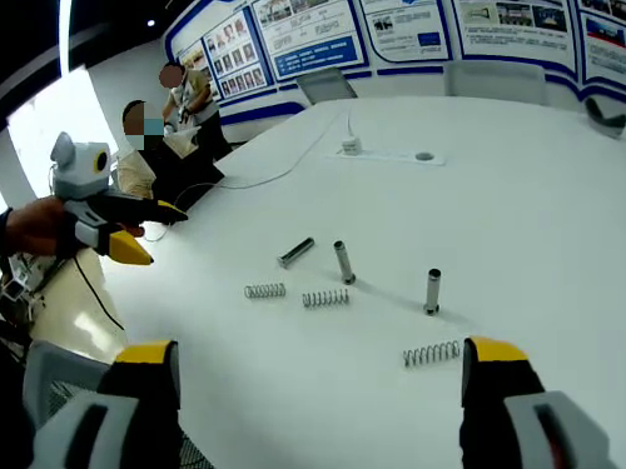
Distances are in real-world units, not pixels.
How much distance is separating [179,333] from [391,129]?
0.683m

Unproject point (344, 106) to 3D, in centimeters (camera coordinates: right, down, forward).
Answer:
(13.1, -53.2, 100.3)

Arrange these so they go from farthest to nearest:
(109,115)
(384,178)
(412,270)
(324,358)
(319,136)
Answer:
(109,115) > (319,136) > (384,178) > (412,270) > (324,358)

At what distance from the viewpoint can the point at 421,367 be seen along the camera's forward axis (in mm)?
203

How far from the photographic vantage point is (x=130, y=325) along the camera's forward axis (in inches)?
13.47

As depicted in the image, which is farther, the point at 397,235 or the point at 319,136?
the point at 319,136

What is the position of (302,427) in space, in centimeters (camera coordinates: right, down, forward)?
(-1.1, 17.2, 18.8)

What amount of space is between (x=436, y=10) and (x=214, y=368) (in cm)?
231.2

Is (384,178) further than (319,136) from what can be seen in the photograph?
No

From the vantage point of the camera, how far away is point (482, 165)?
1.357ft

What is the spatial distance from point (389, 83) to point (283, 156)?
72.54 inches

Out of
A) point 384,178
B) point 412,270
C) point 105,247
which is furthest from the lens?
point 384,178

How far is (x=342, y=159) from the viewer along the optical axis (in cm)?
58.2

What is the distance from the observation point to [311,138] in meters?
0.773

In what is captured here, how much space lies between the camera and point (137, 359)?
73mm

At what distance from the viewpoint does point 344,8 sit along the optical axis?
1640 millimetres

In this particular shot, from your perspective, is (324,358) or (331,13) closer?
(324,358)

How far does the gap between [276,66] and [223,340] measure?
300.8 cm

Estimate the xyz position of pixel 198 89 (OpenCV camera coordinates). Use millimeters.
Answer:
(-1012, -1243, 1882)

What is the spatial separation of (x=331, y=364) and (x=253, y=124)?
11.941 feet

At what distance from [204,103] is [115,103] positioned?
257.4 cm

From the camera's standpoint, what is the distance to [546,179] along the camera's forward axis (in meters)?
0.325

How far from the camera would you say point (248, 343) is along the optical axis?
0.277 meters
